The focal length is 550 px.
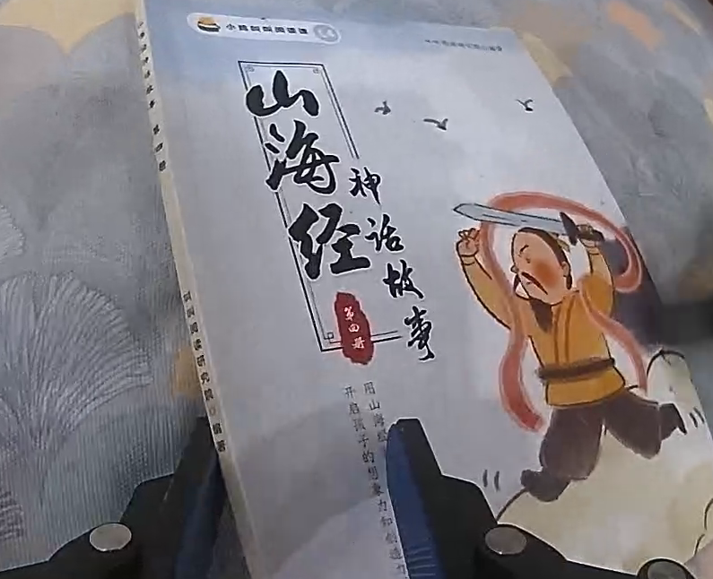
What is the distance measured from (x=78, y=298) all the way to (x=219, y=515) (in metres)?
0.06

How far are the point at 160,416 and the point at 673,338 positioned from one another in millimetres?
182

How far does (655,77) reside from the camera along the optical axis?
283mm

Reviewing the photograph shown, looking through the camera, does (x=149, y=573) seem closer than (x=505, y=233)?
Yes

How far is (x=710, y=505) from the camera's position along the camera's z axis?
16.3 cm

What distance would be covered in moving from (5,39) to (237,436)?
147 millimetres

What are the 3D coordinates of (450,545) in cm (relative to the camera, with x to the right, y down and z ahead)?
(1.6, 4.1, 8.0)

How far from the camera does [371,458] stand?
128 mm

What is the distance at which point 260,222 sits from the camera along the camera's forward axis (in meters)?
0.14

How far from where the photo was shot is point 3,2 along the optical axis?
0.481 ft

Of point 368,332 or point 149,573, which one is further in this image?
point 368,332

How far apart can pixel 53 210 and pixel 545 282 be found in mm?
148

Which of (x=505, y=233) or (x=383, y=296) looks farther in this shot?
(x=505, y=233)

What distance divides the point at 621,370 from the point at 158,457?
0.14m

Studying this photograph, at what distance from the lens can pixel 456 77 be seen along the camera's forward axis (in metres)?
0.20

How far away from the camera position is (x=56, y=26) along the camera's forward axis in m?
0.15

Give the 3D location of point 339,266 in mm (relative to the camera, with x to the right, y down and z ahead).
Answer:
(-4, -6, 146)

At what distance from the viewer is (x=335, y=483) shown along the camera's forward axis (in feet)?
0.40

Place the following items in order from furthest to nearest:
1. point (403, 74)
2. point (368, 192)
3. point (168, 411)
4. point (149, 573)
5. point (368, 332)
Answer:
point (403, 74)
point (368, 192)
point (368, 332)
point (168, 411)
point (149, 573)

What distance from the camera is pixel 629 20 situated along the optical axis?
0.32m

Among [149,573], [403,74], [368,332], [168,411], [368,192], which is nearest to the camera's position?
[149,573]

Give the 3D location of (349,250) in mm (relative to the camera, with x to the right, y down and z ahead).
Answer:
(-2, -11, 149)

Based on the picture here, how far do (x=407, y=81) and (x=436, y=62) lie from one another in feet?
0.07
